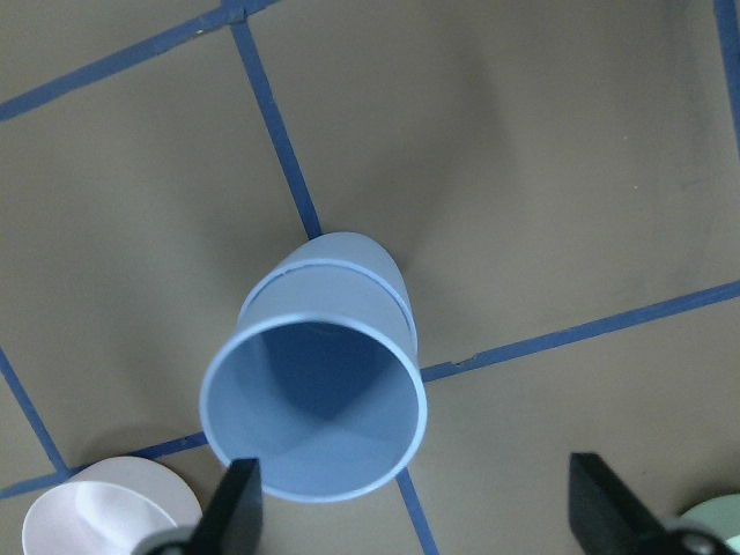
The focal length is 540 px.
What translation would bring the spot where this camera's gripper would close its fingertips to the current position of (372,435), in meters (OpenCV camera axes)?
(-0.012, 0.008, 0.062)

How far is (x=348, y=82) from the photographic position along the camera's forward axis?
0.971 ft

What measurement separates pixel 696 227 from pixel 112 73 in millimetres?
342

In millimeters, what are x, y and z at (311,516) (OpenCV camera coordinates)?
(-43, 169, 382)

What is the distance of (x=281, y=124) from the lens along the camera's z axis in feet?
1.004

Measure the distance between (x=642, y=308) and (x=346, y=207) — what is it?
0.185m

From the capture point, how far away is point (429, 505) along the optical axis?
0.371m

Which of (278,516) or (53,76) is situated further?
(278,516)

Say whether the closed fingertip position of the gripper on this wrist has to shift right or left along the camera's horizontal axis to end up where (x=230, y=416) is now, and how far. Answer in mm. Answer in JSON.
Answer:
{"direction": "left", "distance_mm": 66}

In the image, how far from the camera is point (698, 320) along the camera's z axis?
0.317 m

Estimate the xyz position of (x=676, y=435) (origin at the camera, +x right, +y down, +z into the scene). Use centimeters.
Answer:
(19.3, 10.0, 33.9)

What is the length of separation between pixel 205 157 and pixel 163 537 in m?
0.276

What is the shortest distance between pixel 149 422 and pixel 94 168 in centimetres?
17.3

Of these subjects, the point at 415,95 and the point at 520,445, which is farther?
the point at 520,445

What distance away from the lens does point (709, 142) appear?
0.289 meters

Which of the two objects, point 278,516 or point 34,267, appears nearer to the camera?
point 34,267

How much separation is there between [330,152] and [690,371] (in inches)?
10.01

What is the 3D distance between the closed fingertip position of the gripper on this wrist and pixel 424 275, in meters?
0.175

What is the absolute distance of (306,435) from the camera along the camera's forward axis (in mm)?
228

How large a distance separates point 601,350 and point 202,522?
0.908 ft

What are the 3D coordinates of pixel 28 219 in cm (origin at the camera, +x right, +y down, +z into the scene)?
(-21.6, -3.7, 33.6)

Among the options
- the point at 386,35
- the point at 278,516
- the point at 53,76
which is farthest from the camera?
the point at 278,516

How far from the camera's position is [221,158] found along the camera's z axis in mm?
315

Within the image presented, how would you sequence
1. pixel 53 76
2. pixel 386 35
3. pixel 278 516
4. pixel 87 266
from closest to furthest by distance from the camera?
pixel 386 35, pixel 53 76, pixel 87 266, pixel 278 516

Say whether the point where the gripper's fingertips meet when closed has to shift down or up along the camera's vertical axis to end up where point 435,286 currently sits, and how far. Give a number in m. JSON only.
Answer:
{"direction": "up", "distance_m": 0.052}

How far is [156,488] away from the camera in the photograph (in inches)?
13.73

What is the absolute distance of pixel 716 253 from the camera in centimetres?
30.5
